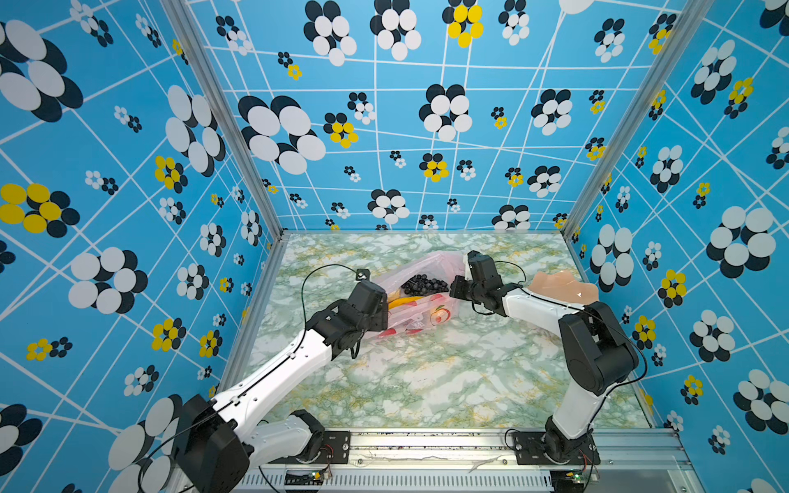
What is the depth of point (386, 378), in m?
0.87
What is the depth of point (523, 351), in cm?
91.7
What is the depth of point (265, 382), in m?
0.45
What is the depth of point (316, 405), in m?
0.82
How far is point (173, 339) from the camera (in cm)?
71.9
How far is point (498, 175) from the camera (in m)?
1.07
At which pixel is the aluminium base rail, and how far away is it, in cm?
(487, 461), 73.5 cm
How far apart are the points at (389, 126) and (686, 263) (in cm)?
87.1
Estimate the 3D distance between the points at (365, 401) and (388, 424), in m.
0.09
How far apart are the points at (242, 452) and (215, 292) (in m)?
0.59
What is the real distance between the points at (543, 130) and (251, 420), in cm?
104.8
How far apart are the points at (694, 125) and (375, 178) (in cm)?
86.9
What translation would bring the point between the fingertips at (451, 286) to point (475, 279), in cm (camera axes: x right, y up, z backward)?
3.2, 3.5, 18.6
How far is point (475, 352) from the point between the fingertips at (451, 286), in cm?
21.4
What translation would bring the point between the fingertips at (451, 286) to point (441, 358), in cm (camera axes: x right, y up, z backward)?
-4.1, -20.7, 7.6
